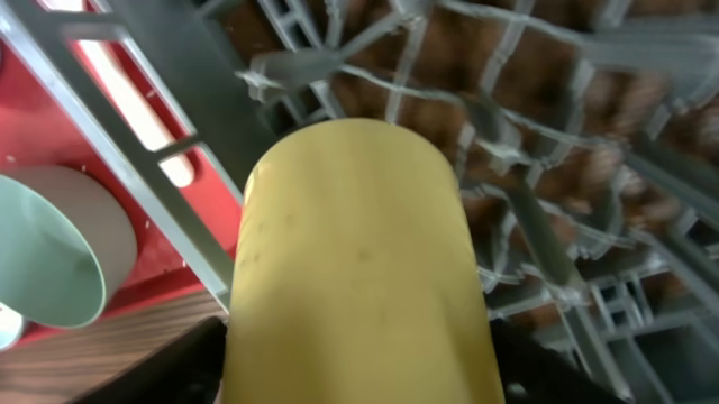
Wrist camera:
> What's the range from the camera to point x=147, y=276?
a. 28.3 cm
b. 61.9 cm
a. 28.3 cm
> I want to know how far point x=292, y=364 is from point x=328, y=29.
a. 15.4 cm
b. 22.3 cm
a. 15.4 cm
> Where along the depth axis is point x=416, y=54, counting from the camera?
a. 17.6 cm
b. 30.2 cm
a. 17.6 cm
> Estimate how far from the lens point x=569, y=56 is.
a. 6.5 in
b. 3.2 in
a. 6.5 in
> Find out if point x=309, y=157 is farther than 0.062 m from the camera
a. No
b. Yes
b. Yes
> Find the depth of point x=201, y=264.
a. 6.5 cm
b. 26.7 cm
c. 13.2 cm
c. 13.2 cm
